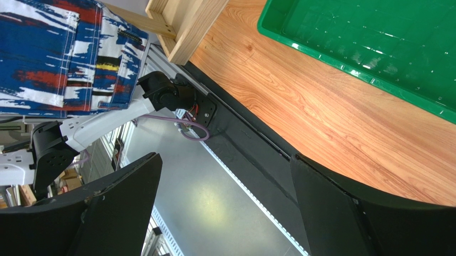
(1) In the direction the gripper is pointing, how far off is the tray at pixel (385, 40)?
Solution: 239 mm
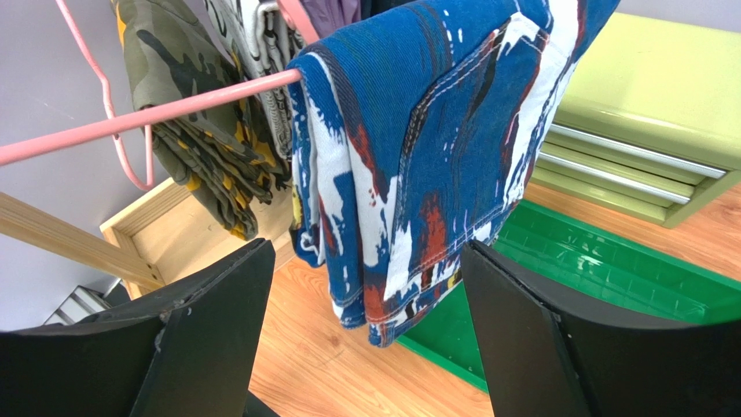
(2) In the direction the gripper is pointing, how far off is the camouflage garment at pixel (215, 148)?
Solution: 200 mm
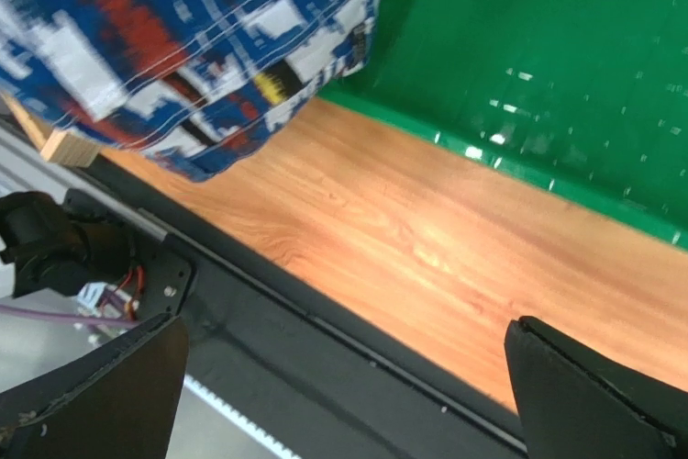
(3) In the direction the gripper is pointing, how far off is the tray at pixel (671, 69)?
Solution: 279 mm
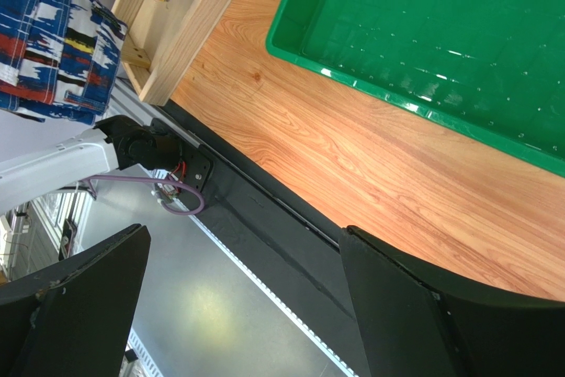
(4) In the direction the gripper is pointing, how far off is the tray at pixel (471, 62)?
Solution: 238 mm
